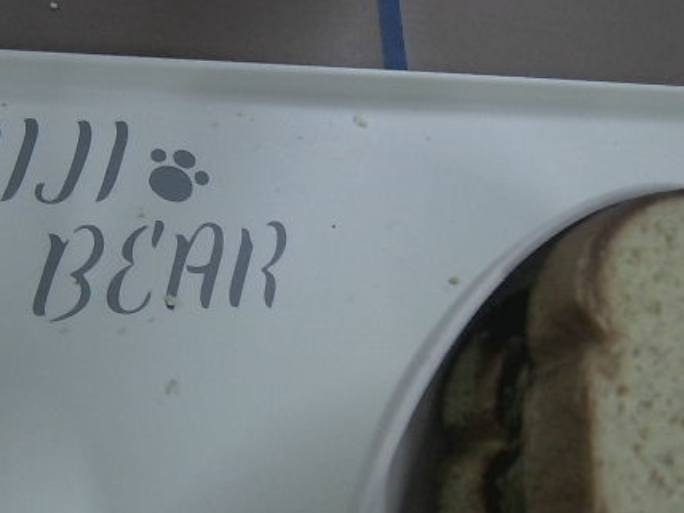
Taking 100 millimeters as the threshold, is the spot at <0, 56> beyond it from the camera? yep
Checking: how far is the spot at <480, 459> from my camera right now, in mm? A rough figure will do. 157 millimeters
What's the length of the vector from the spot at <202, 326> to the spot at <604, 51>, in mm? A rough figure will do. 215 millimeters
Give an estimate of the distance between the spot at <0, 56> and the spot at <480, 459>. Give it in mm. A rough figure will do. 192 millimeters
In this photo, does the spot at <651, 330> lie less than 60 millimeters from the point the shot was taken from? nope
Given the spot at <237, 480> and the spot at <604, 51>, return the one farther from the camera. the spot at <604, 51>
